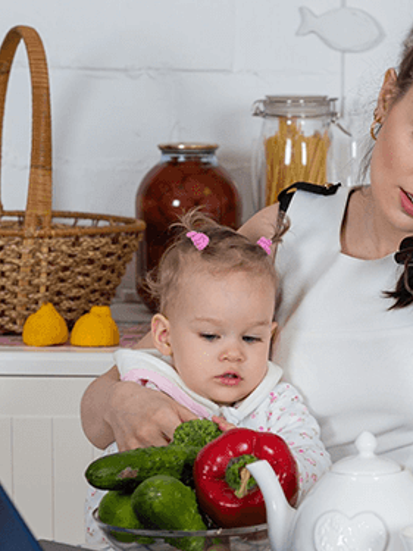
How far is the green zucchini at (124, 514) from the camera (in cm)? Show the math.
Endpoints: (112, 491), (139, 543)
Real size ≈ 5.7 cm
Size in the image = √((139 - 112)² + (543 - 491)²) = 59 px
Focal length ≈ 1750 px
Depth = focal length · real size / size in the image = 1750 · 5.7 / 59 = 169.1 cm
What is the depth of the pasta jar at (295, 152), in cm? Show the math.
Endpoints: (269, 95), (269, 205)
Real size ≈ 19.8 cm
Size in the image = 205 - 95 = 110 px
Depth = focal length · real size / size in the image = 1750 · 19.8 / 110 = 315.0 cm
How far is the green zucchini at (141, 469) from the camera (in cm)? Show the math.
Endpoints: (85, 476), (194, 462)
Real size ≈ 10.8 cm
Size in the image = √((194 - 85)² + (476 - 462)²) = 110 px
Depth = focal length · real size / size in the image = 1750 · 10.8 / 110 = 171.8 cm
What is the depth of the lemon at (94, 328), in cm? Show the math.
Endpoints: (70, 336), (119, 336)
Real size ≈ 8.4 cm
Size in the image = 119 - 70 = 49 px
Depth = focal length · real size / size in the image = 1750 · 8.4 / 49 = 300.0 cm
